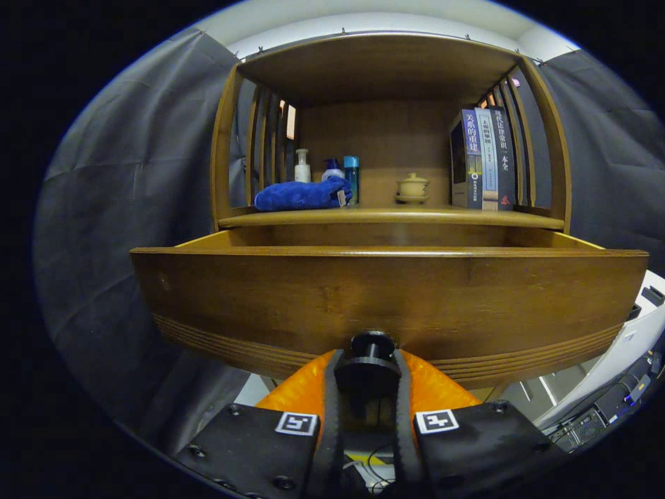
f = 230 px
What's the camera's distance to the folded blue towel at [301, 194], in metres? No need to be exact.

around 0.43 m

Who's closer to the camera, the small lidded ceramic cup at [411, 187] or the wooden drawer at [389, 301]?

the wooden drawer

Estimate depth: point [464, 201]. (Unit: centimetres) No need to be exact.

around 40 cm

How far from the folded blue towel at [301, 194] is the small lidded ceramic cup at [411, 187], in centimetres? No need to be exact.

around 27 cm

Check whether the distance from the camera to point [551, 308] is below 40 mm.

no

